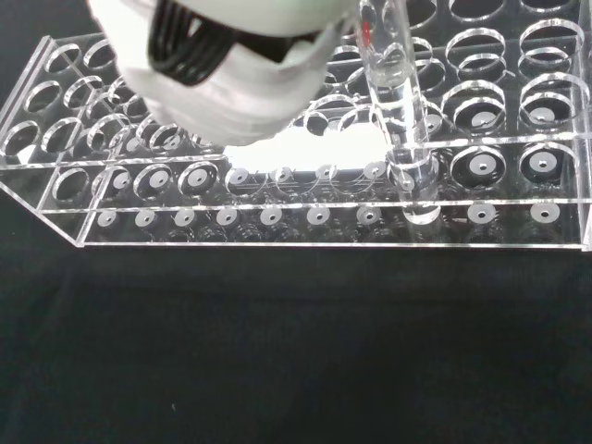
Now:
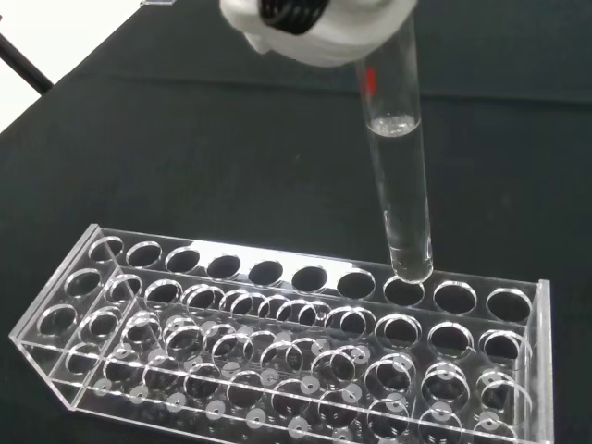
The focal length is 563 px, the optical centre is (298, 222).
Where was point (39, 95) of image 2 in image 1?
out of view
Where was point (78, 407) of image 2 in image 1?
[86, 241]
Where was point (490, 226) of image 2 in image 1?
out of view
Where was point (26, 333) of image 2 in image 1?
out of view
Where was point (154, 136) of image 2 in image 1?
out of view
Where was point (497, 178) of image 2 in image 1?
out of view
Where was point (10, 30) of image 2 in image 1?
out of view
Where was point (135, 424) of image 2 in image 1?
[146, 245]
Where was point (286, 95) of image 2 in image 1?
out of view
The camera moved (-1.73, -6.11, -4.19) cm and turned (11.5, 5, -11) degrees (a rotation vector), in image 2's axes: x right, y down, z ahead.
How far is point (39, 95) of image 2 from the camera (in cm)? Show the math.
In image 1: out of view, so can't triangulate
Estimated depth ≈ 63.9 cm
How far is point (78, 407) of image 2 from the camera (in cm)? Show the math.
In image 1: (86, 241)
Lens distortion: small
With the camera's turn undone = (86, 241) rotated by (-11.5, -5, 11) degrees = (12, 310)
Shift in y = 310 - 407 = -97 px
Pixels from centre = 310 - 222 = 88 px
Depth = (focal length · move down - pixels from centre · move ahead) / shift = (563 · (-6.11) - 88 · (-4.19)) / (-97) = (-3439.93 - (-368.72)) / (-97) = -3071.21 / (-97) = 31.7 cm
